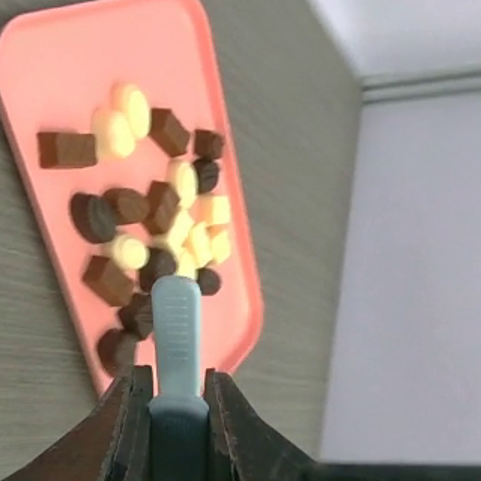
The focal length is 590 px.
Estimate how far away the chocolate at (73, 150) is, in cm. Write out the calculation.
True span ≈ 3.3 cm
Opposite edges: (39, 150), (95, 150)
Span in the image = 95 − 39 = 56 px
Distance = focal length × true span / span in the image = 590 × 3.3 / 56 = 34.8 cm
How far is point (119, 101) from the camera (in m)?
0.375
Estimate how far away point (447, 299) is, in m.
0.758
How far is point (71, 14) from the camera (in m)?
0.344
